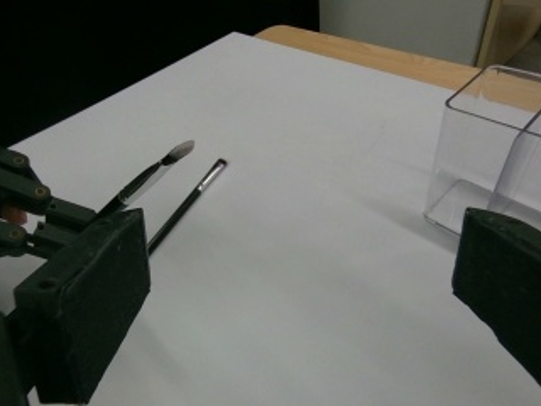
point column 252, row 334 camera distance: 243 mm.
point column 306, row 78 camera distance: 472 mm.
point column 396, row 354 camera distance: 220 mm.
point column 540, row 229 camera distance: 218 mm.
